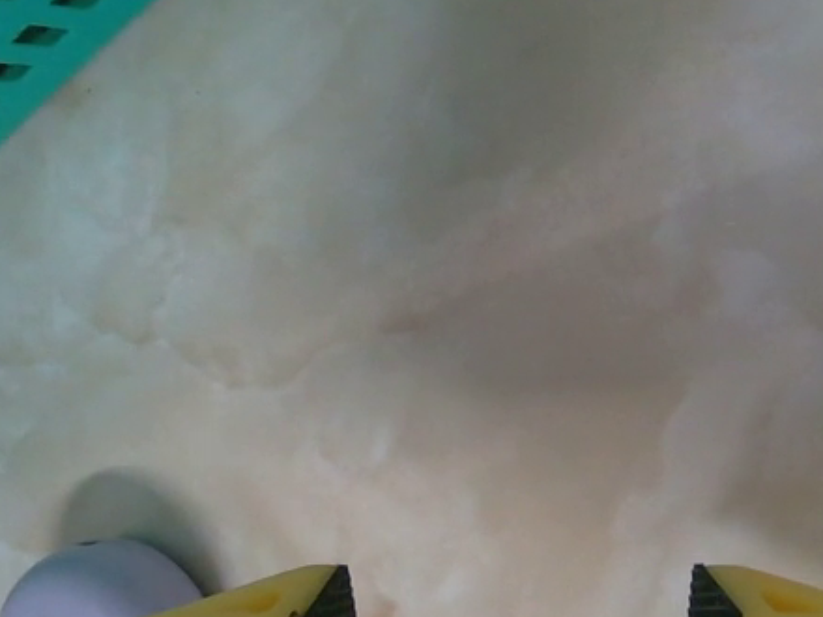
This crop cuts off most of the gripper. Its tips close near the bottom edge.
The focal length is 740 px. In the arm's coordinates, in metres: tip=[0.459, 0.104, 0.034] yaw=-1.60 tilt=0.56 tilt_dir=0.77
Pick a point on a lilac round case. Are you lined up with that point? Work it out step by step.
Lilac round case: at (92, 601)
Going straight down, the gripper lands at: (580, 542)
Gap right in the picture ≈ -0.084 m
Gap up in the picture ≈ -0.016 m
Picture right, in the arm's axes = (cos(yaw), sin(yaw)) = (cos(-1.60), sin(-1.60)) = (-0.029, -1.000)
Picture up, in the arm's axes = (-sin(yaw), cos(yaw)) = (1.000, -0.029)
Move = gap right · picture right + gap up · picture up = -0.084 · (-0.029, -1.000) + (-0.016) · (1.000, -0.029) = (-0.014, 0.084) m
Goal = tip + move = (0.459, 0.104) + (-0.014, 0.084) = (0.445, 0.188) m
Distance to move = √((-0.014)² + 0.084²) = 0.085 m
Lined up (within 0.02 m)? 0.085 ≥ 0.02, so no
